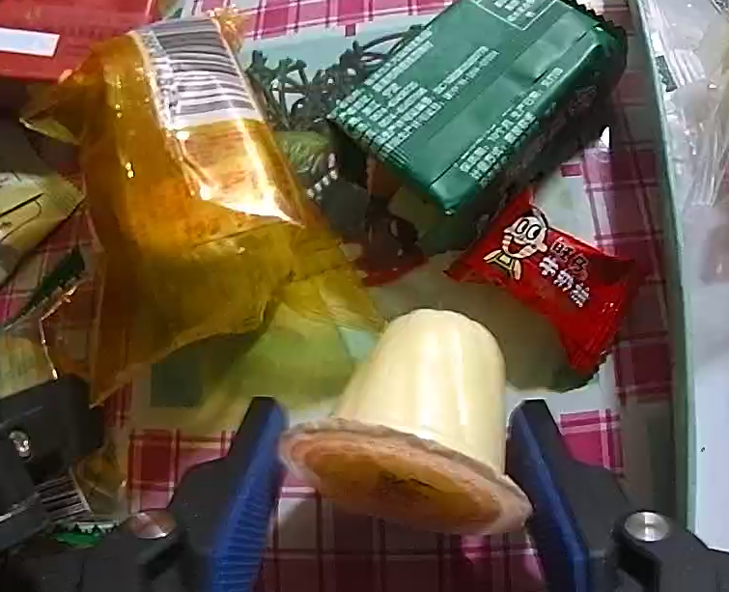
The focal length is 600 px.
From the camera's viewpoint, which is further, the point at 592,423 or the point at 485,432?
the point at 592,423

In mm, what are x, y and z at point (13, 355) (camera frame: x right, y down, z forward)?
(-94, 17, 138)

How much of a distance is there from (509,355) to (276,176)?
0.066m

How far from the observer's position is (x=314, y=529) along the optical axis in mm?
131

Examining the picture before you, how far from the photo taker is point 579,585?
0.231 ft

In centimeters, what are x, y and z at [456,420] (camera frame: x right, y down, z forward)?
(1.6, 2.1, 9.9)

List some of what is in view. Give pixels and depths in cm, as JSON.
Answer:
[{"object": "red candy", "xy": [543, 281], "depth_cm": 12.4}, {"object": "pale jelly cup", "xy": [432, 407], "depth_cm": 10.0}]

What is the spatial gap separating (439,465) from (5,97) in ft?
0.588

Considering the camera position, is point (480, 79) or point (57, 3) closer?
point (480, 79)

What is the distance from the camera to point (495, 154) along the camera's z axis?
125mm

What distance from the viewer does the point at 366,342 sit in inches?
5.63

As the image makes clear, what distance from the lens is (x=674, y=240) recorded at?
0.345 ft

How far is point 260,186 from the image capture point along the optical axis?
12.1 centimetres

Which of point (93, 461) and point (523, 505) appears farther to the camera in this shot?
point (93, 461)

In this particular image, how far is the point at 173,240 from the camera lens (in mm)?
118

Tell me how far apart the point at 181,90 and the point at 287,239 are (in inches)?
1.63

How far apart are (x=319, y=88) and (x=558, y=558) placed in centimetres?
14.5

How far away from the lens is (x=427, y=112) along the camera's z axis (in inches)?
5.15
